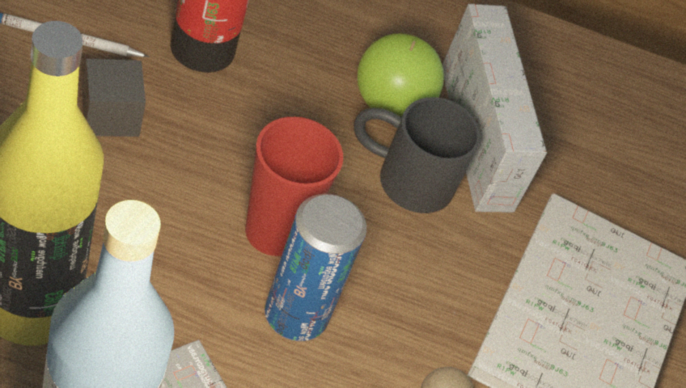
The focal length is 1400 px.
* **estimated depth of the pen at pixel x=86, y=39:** 49 inches
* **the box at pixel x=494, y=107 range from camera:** 47 inches
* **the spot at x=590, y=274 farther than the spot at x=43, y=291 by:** 8 inches
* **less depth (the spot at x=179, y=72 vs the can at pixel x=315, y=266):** the can at pixel x=315, y=266
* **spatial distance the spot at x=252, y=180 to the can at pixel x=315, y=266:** 4 inches
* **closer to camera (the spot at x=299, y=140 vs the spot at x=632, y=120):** the spot at x=299, y=140
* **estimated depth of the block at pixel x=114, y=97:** 46 inches
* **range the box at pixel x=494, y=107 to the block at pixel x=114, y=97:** 13 inches
